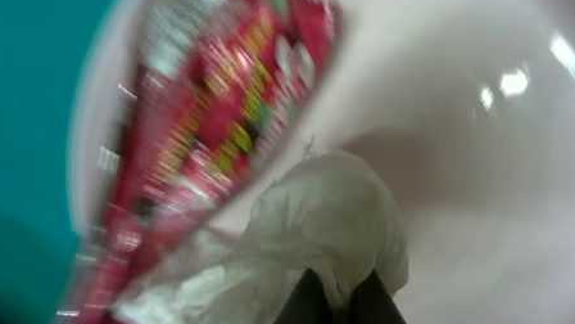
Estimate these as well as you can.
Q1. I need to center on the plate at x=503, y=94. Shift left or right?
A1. right

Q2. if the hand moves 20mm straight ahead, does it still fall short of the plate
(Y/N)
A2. Y.

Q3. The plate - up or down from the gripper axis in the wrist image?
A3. up

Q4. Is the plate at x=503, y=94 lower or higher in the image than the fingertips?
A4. Higher.

